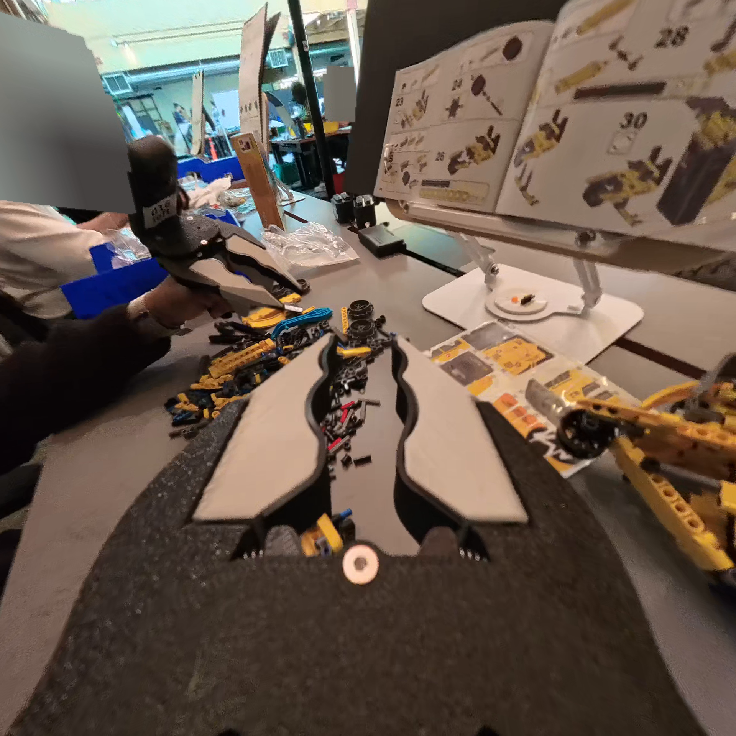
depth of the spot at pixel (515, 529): 6.2 centimetres
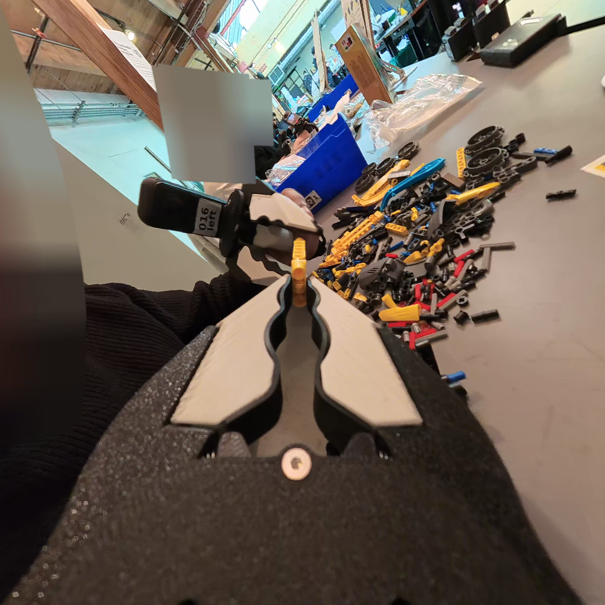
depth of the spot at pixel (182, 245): 369.4 centimetres
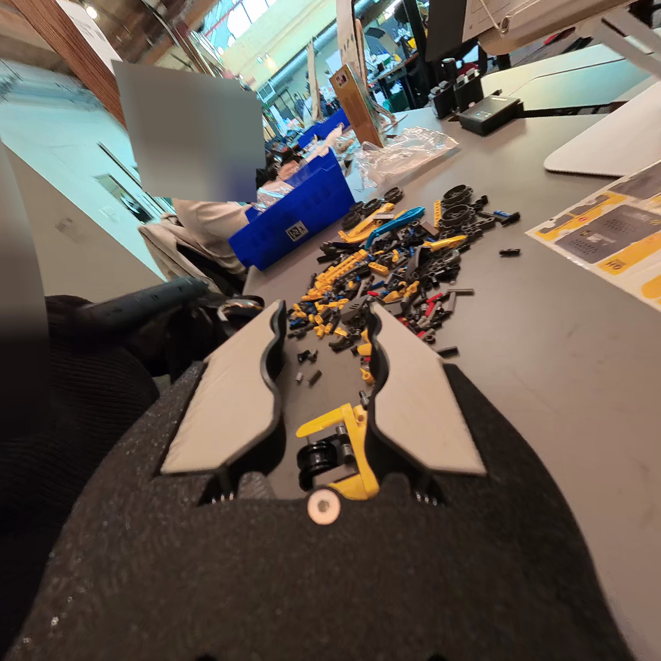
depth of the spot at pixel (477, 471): 6.2 centimetres
